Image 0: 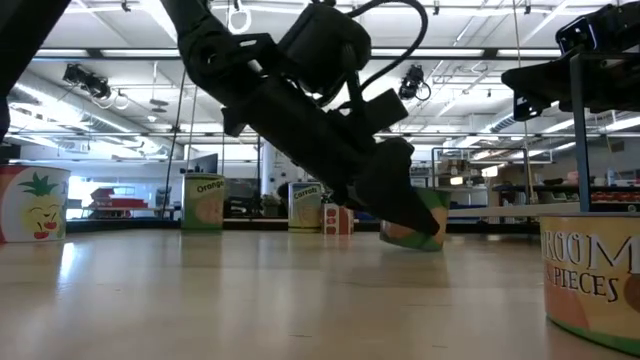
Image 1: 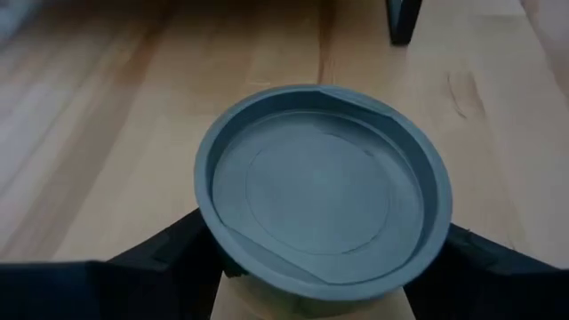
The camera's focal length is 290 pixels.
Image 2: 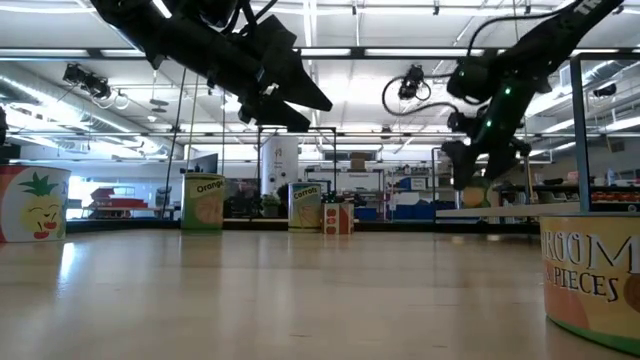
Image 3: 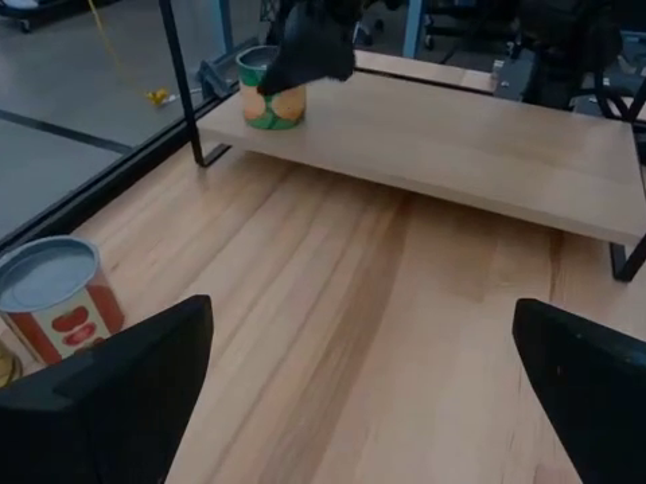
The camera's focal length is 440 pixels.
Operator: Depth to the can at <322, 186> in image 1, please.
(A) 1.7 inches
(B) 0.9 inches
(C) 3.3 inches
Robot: (C)
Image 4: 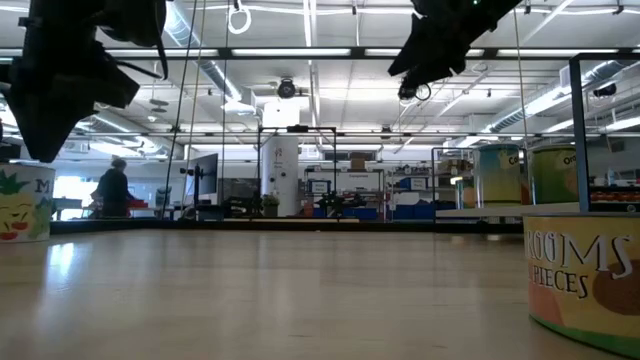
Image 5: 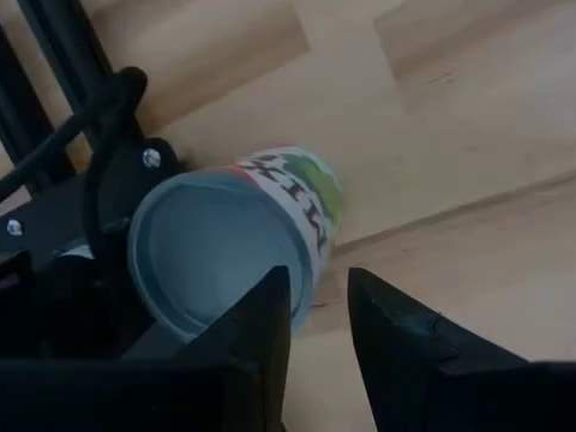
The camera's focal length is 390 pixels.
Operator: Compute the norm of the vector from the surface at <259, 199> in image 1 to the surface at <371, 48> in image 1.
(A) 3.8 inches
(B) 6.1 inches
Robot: (B)
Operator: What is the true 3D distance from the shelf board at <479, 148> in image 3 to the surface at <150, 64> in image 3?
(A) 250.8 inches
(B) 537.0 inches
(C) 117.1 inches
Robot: (C)
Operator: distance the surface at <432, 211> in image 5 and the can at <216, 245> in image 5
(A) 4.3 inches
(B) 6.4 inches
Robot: (A)
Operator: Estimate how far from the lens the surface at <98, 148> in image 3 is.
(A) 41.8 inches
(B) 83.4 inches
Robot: (B)
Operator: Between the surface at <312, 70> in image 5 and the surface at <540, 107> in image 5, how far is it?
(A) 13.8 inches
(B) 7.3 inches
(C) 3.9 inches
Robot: (C)
